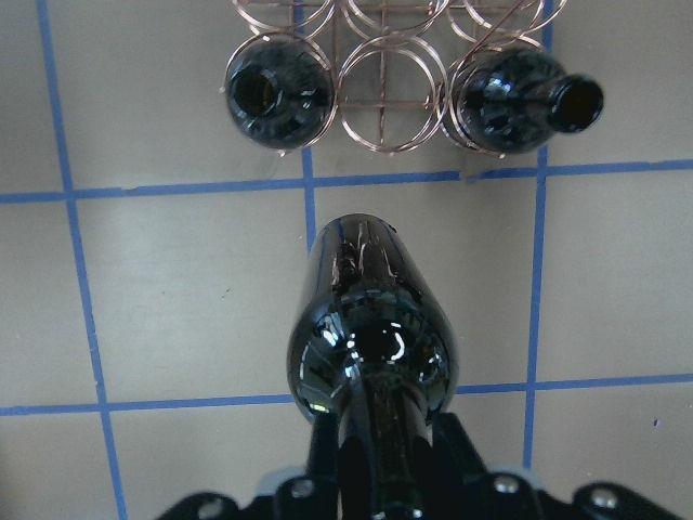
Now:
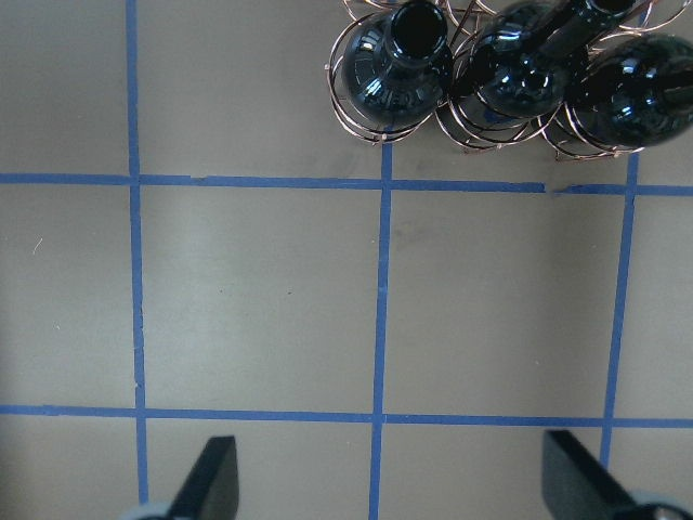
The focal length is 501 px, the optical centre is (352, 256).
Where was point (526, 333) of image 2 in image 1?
[451, 311]
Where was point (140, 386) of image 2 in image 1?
[100, 383]
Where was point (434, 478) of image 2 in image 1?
hidden
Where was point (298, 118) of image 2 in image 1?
[218, 125]
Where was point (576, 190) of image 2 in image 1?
[489, 175]
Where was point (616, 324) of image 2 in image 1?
[534, 297]
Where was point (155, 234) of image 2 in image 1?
[95, 245]
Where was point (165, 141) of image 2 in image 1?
[93, 156]
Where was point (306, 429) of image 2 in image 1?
[257, 411]
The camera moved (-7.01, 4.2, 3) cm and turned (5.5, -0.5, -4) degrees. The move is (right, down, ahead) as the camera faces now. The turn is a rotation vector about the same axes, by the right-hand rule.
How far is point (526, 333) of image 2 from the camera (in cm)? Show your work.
Match in image 1: (451, 311)
Lens distortion: small
Corrected for the turn = (451, 311) rotated by (-5.5, 0.5, 4) degrees = (451, 368)
Shift in x = 451 − 526 = -75 px
Pixels from centre = 451 − 352 = 99 px
Depth = (focal length × move right − pixels from centre × move ahead) / shift = (501 × (-7.01) − 99 × 3) / (-75) = (-3512.01 − 297) / (-75) = -3809.01 / (-75) = 50.8 cm
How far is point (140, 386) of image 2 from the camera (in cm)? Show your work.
Match in image 1: (100, 383)
Lens distortion: small
Corrected for the turn = (100, 383) rotated by (-5.5, 0.5, 4) degrees = (88, 416)
Shift in x = 88 − 140 = -52 px
Pixels from centre = 88 − 352 = -264 px
Depth = (focal length × move right − pixels from centre × move ahead) / shift = (501 × (-7.01) − (-264) × 3) / (-52) = (-3512.01 − (-792)) / (-52) = -2720.01 / (-52) = 52.3 cm
